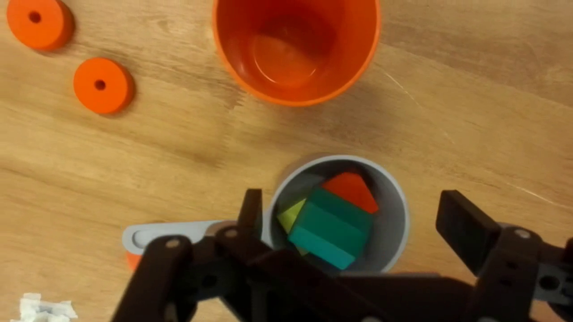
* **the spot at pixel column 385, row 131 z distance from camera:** 24.8 centimetres.
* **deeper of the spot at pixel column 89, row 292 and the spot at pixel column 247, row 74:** The spot at pixel column 89, row 292.
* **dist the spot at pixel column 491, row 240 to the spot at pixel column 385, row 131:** 13.9 centimetres.
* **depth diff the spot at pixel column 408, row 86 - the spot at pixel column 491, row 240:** 12.4 centimetres.
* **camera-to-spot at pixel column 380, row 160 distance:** 25.2 centimetres.
